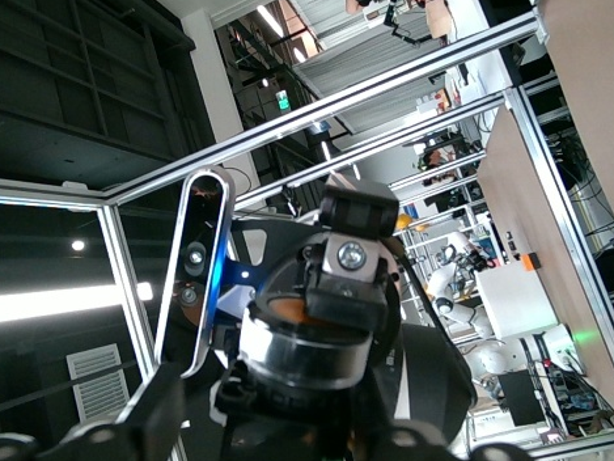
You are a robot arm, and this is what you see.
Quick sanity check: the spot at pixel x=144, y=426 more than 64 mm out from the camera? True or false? True.
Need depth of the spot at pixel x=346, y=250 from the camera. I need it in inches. The depth is 5.9 in.
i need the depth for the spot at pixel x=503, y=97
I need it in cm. The camera is 174.6 cm from the spot at pixel x=503, y=97.
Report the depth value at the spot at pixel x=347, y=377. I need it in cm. The spot at pixel x=347, y=377 sits about 13.7 cm away.
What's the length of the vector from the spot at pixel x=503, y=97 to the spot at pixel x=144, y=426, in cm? I'd say 184.8 cm.
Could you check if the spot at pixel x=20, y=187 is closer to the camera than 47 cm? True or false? False.
